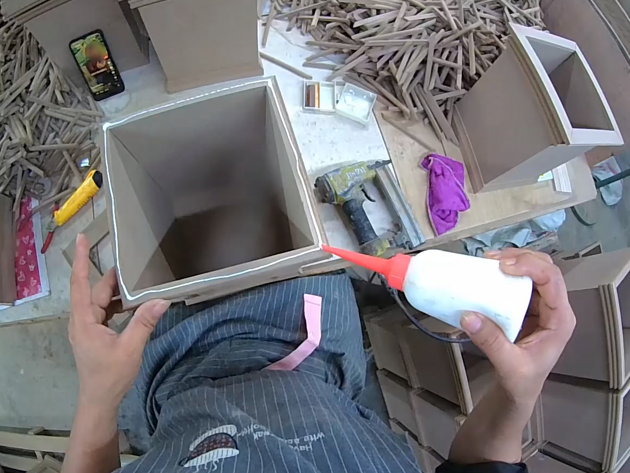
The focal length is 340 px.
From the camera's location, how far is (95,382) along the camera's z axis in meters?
0.234

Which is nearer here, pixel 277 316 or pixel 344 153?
pixel 277 316

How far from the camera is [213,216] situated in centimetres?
58.2

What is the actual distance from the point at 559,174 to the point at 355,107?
582 millimetres

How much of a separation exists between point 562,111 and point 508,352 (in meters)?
0.402

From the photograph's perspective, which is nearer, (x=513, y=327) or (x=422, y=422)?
(x=513, y=327)

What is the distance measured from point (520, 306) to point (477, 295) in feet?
0.116

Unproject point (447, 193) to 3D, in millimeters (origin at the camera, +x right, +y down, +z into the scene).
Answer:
(260, -82, 617)

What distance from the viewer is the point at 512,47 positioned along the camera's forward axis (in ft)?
1.433

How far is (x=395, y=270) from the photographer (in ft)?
0.868

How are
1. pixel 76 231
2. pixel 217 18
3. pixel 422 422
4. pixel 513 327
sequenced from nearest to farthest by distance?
pixel 513 327, pixel 217 18, pixel 76 231, pixel 422 422

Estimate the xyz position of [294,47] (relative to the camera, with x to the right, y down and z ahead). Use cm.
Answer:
(-3.7, -42.5, 67.3)

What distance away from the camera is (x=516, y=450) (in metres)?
0.278

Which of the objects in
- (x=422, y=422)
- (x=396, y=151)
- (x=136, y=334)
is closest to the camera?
(x=136, y=334)

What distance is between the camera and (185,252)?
0.553 metres

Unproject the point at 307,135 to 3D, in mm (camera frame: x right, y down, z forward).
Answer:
(-12, -195, 636)

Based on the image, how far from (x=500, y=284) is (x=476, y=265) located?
0.94 inches

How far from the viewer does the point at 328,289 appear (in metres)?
0.568

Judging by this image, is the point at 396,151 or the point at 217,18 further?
the point at 396,151

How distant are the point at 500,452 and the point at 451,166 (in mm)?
524

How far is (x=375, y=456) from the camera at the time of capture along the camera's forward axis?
9.39 inches

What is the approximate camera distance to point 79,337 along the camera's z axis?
0.770 feet

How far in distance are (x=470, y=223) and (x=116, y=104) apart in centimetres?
78.0
